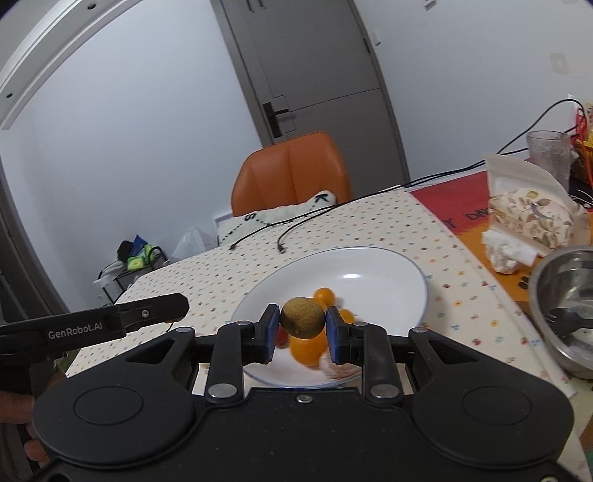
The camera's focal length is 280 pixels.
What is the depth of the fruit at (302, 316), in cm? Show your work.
Real size ≈ 2.1 cm
Endpoints: (298, 337), (306, 298)
Size in the image = √((306 − 298)² + (337 − 298)²) = 40 px
Depth = focal length × real size / size in the image = 280 × 2.1 / 40 = 14.7 cm
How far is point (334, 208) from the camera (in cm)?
60.6
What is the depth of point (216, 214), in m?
1.818
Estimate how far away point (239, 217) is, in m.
0.984
